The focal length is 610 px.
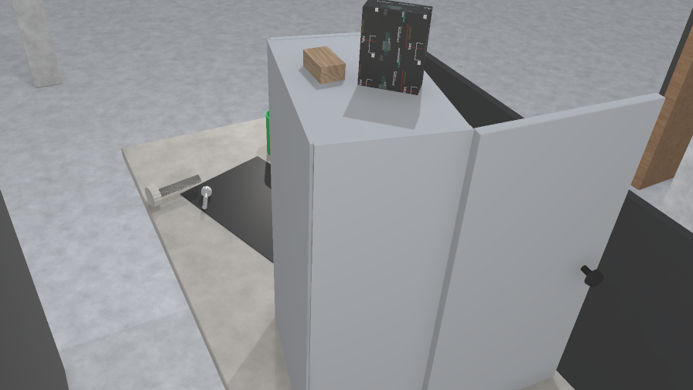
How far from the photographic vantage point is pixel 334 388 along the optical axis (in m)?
0.847

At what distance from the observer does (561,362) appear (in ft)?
4.525

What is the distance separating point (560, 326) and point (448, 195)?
394 millimetres

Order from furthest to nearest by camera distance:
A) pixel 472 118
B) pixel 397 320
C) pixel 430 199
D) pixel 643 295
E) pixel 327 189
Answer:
pixel 472 118 → pixel 643 295 → pixel 397 320 → pixel 430 199 → pixel 327 189

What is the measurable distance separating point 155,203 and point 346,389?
0.680m

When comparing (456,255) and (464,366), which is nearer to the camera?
(456,255)

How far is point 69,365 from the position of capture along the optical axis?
187.6 centimetres

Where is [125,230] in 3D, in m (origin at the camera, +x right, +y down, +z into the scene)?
(-0.859, 0.137, 2.389)

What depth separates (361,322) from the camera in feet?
2.552

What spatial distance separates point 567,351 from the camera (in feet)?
4.441

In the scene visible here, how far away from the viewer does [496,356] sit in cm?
91.9

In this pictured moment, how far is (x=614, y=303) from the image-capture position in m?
1.195

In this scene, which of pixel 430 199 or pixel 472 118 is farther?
pixel 472 118

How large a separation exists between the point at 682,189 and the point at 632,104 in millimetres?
1724

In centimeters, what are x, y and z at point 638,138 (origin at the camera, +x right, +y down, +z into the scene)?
(35.6, -6.8, 74.8)

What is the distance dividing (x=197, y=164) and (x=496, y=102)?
720 millimetres

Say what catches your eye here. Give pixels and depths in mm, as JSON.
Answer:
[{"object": "block", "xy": [324, 64], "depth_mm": 701}, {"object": "bolt", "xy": [206, 194], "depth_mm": 1370}, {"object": "box", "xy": [394, 45], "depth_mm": 669}]

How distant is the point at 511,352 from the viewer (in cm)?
93.1
